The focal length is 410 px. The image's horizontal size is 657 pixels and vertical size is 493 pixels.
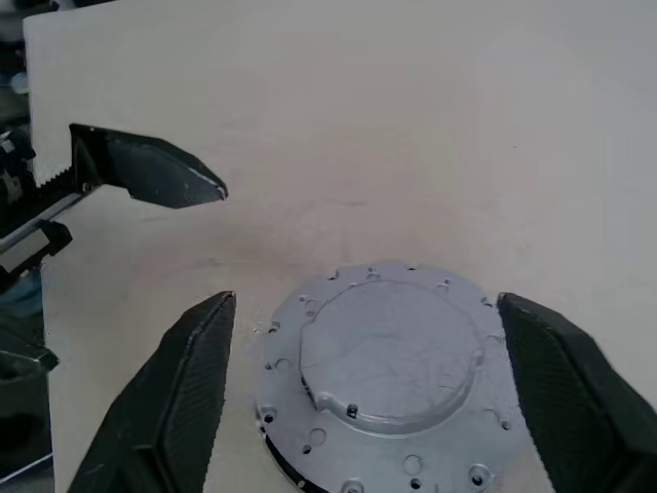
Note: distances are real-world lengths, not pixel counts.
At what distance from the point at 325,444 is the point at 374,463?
0.02m

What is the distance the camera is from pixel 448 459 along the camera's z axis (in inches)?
4.78

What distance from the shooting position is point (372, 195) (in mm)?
244

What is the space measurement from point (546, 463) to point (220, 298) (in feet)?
0.25

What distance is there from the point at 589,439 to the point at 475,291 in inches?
3.88

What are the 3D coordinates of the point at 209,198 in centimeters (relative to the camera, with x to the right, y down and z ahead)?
(-4.2, -1.7, 14.9)

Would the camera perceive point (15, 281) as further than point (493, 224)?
No

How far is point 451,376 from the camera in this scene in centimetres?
13.0

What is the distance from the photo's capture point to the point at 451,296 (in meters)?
0.16

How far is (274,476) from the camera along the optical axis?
0.15 meters

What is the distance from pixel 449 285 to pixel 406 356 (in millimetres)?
43

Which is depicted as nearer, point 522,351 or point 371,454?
point 522,351

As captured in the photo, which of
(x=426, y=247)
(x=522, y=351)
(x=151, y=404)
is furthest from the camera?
(x=426, y=247)

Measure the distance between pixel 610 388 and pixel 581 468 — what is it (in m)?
0.01

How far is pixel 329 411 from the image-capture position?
0.13 m

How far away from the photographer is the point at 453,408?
0.417 feet

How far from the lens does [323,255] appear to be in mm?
220

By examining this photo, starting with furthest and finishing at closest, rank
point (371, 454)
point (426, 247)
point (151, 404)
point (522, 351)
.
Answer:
1. point (426, 247)
2. point (371, 454)
3. point (522, 351)
4. point (151, 404)

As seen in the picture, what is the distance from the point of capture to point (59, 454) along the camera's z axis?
16.1cm

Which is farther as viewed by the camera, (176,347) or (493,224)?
(493,224)

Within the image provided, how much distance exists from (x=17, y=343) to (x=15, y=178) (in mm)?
86

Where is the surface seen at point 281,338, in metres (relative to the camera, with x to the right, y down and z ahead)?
(-0.016, 0.036, 0.155)

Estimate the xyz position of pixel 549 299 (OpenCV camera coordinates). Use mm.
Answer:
(108, 26, 189)
